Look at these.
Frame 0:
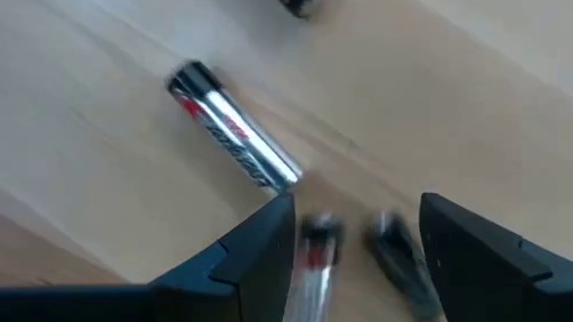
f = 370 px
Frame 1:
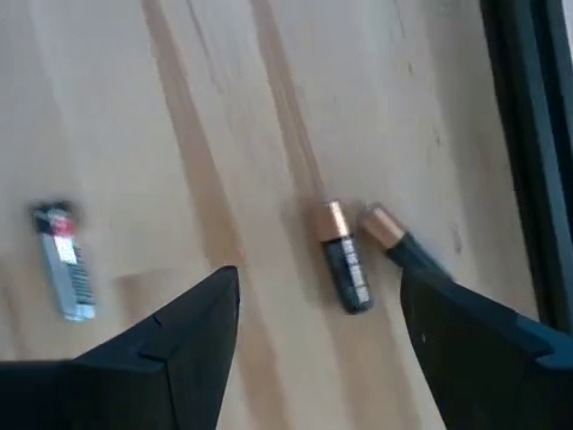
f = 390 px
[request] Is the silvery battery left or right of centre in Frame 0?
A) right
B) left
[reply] B) left
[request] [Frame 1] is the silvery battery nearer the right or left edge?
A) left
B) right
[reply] A) left
